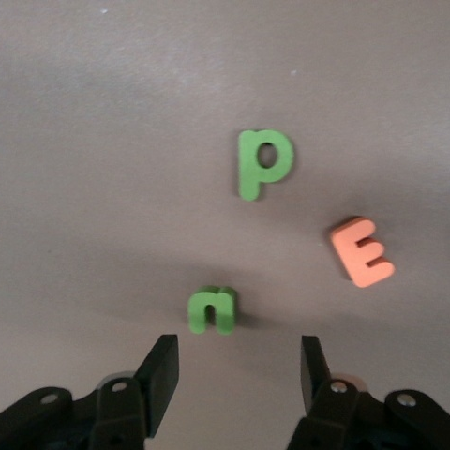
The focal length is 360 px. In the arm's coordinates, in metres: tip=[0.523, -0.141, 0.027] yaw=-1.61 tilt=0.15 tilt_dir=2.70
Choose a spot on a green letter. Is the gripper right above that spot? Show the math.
Green letter: at (254, 173)
Where the gripper would land: (245, 328)
Gap right in the image ≈ 0.008 m
Gap up in the image ≈ 0.084 m
Image right, in the arm's axes = (cos(yaw), sin(yaw)) = (cos(-1.61), sin(-1.61)) = (-0.039, -0.999)
Image up, in the arm's axes = (-sin(yaw), cos(yaw)) = (0.999, -0.039)
Move = gap right × image right + gap up × image up = 0.008 × (-0.039, -0.999) + 0.084 × (0.999, -0.039) = (0.084, -0.011) m
Target = tip + move = (0.523, -0.141) + (0.084, -0.011) = (0.607, -0.152) m
Length of the move = √(0.084² + (-0.011)²) = 0.085 m
Lined up (within 0.02 m)? 0.085 ≥ 0.02, so no
